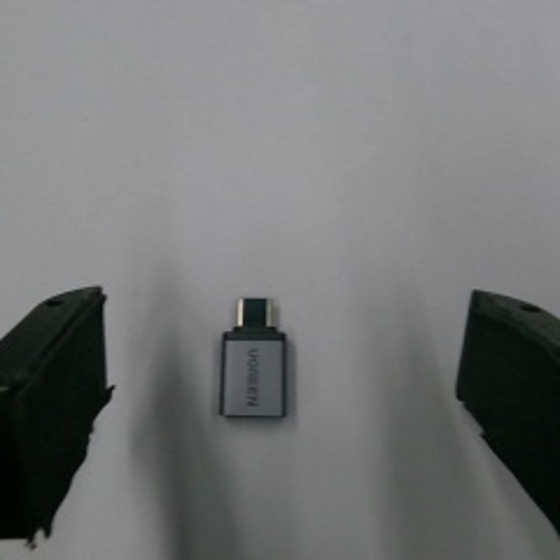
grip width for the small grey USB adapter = 1.4 centimetres.
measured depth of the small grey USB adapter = 11.1 centimetres.
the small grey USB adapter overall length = 2.6 centimetres.
